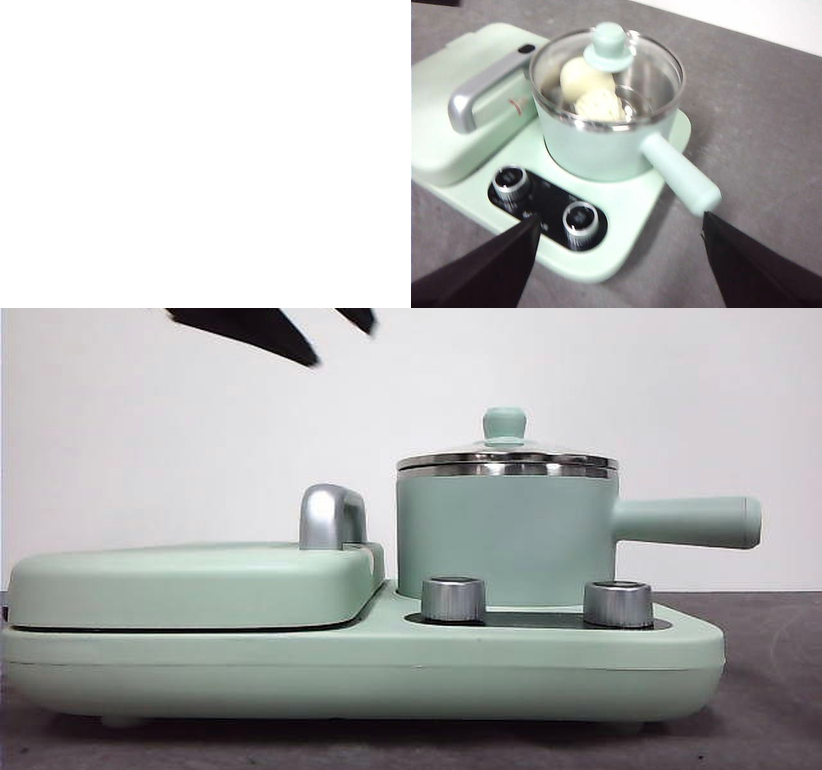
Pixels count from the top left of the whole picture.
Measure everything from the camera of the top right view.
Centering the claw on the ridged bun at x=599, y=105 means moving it 2.4 centimeters left and 1.1 centimeters up.
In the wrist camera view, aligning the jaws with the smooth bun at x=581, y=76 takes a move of 4.5 centimeters left and 3.5 centimeters up.
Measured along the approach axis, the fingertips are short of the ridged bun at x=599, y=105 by 19.1 centimeters.
